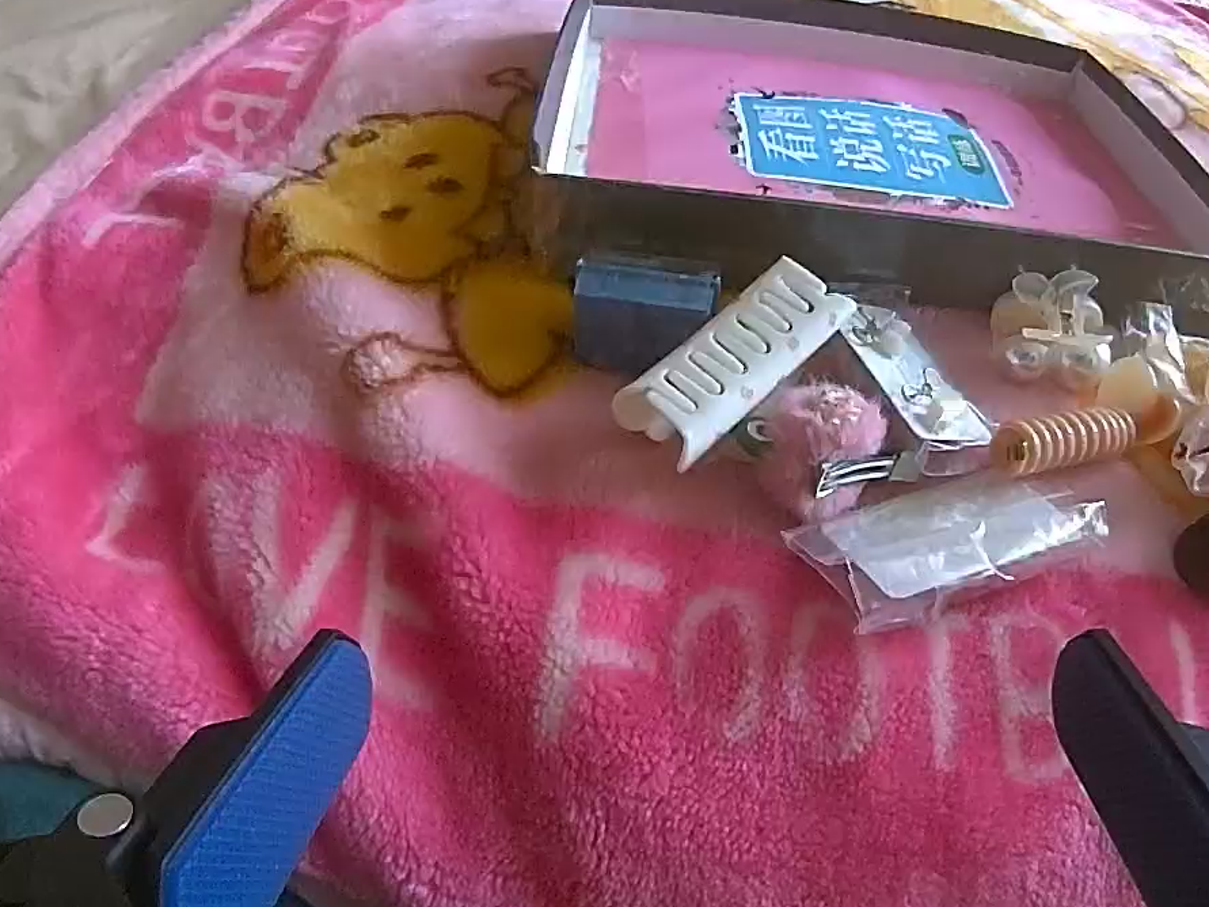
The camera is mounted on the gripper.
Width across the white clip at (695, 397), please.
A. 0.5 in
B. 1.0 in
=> B.
